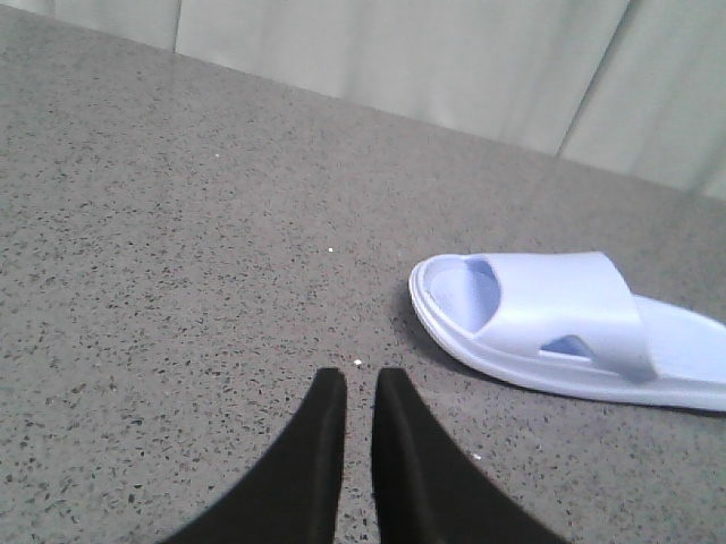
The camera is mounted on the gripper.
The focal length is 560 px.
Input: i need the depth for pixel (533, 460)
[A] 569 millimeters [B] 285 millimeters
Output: [B] 285 millimeters
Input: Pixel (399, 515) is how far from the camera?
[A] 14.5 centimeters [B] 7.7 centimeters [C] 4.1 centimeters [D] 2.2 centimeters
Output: [B] 7.7 centimeters
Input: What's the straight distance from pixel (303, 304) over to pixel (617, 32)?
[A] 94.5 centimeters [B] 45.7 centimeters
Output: [B] 45.7 centimeters
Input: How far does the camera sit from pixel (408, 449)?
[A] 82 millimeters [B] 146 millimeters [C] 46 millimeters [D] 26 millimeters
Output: [A] 82 millimeters
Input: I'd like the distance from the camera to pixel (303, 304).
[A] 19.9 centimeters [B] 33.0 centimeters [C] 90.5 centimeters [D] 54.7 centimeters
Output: [B] 33.0 centimeters
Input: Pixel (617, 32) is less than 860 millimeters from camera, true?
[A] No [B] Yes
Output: [B] Yes
